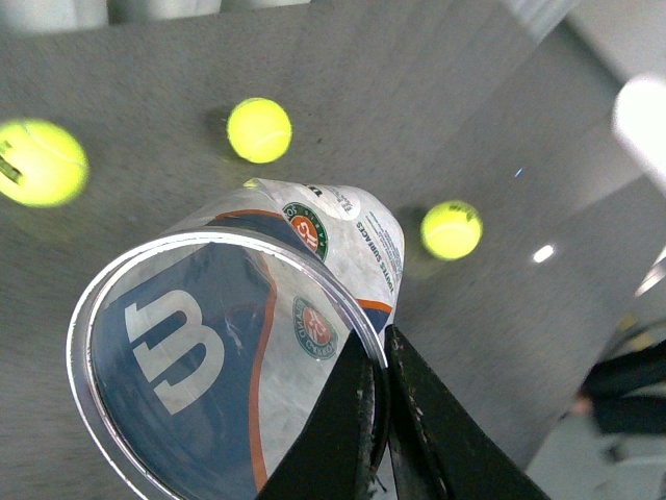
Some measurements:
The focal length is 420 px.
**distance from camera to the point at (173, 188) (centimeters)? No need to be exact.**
41 centimetres

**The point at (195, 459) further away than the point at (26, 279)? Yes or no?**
no

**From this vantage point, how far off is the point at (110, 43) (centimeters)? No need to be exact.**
45 centimetres

